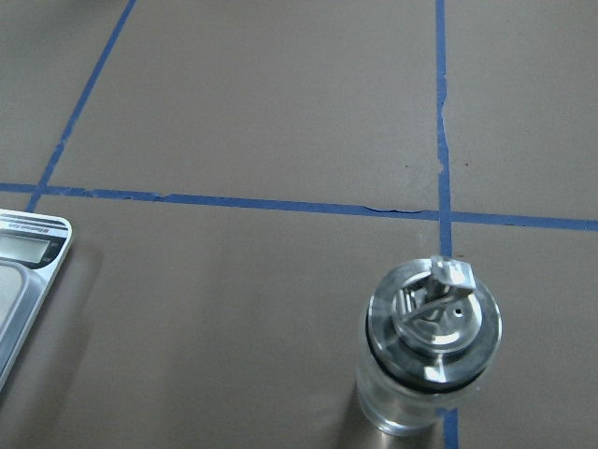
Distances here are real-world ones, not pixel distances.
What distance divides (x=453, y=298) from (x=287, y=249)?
0.235m

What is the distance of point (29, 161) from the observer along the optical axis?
0.453m

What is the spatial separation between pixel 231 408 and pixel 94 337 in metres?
0.129

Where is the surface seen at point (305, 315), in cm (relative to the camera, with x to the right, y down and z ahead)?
(0.4, 7.4, 34.5)

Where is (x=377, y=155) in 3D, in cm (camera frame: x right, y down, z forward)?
(7.5, -6.5, 41.7)

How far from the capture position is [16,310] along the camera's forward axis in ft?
1.085

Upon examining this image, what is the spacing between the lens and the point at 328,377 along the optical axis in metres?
0.321

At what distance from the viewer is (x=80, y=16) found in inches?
22.50

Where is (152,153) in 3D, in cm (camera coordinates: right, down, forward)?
(-15.1, -7.1, 44.3)

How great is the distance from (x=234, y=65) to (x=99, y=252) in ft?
0.844

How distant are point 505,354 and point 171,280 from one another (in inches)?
10.67

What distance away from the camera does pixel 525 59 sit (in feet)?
1.515

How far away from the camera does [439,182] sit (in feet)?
1.298

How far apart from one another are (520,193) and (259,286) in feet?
0.801

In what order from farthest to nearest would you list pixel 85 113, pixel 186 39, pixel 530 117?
pixel 186 39, pixel 85 113, pixel 530 117

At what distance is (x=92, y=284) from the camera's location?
0.376 metres

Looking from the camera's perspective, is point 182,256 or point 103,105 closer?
point 182,256

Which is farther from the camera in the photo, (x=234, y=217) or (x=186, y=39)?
(x=186, y=39)

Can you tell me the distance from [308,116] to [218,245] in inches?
6.60

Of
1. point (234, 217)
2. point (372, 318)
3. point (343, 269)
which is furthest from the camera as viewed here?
point (234, 217)

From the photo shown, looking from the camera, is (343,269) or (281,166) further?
(281,166)

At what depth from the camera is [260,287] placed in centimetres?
36.1

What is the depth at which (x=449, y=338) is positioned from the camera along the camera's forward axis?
0.166 m
